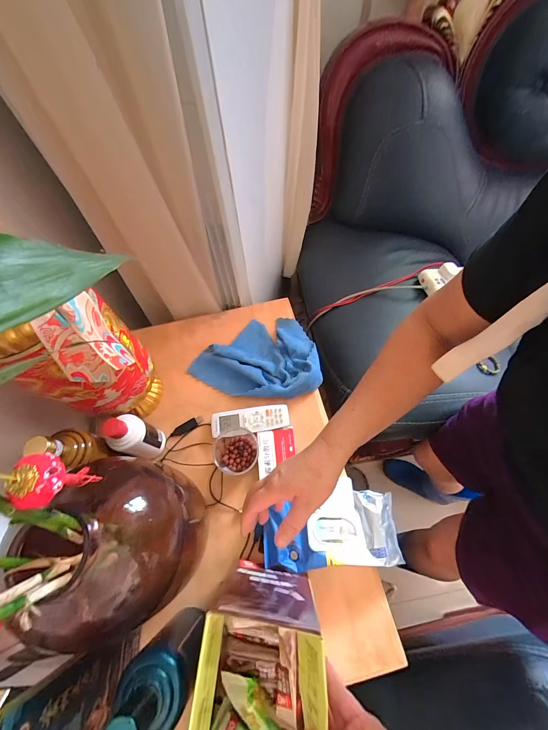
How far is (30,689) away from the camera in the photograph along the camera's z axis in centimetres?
27.3

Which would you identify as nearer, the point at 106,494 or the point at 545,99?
the point at 106,494

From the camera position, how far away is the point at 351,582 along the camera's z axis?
1.603 ft

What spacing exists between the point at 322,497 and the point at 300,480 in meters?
0.032

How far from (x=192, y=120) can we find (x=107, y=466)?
500mm

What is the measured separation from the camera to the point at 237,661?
1.317ft

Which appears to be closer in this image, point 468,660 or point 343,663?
point 343,663

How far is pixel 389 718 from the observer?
1.571 feet

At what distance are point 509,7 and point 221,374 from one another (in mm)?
1017

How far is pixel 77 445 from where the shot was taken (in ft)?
1.469

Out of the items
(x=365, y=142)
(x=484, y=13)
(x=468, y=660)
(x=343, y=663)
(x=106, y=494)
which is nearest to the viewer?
(x=106, y=494)

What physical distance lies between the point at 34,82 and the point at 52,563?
0.548 m

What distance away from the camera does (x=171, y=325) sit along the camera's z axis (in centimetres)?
70.1

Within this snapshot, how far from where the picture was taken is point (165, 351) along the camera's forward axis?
671mm

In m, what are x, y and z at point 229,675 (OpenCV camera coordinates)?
(-0.059, 0.414, 0.389)

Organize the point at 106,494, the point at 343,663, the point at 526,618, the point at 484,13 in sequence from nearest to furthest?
the point at 106,494
the point at 526,618
the point at 343,663
the point at 484,13

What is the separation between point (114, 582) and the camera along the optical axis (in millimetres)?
314

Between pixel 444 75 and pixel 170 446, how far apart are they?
1.105 metres

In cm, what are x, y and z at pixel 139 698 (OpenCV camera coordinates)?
(-14.3, 35.5, 30.9)

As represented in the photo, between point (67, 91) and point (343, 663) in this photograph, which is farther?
point (343, 663)

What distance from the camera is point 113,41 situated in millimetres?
343

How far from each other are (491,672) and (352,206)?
114.1 centimetres

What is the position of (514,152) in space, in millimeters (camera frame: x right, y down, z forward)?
(613, -541, 741)
